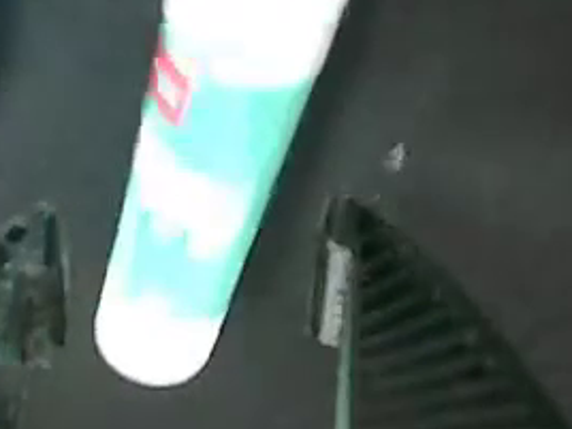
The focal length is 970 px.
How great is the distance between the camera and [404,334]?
0.109 metres

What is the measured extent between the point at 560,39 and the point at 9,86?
0.076m

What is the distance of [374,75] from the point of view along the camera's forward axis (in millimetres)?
133

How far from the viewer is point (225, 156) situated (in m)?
0.133

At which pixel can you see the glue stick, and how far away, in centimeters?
(235, 65), 12.1 centimeters

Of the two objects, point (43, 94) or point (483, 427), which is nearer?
point (483, 427)

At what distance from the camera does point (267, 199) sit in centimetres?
14.7

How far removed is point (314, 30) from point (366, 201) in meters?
0.036

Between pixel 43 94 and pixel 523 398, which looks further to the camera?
pixel 43 94

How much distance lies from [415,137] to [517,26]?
0.021 m

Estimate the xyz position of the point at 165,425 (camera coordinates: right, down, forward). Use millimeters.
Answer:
(-24, 41, 193)

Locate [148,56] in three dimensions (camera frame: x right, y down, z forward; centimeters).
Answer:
(-1.9, -2.2, 13.4)

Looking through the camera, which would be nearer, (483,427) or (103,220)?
(483,427)

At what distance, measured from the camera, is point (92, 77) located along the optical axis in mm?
137

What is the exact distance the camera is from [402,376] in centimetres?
10.3

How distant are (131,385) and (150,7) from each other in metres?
0.085

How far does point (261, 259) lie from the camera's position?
6.32 inches

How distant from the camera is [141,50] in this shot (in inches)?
5.26
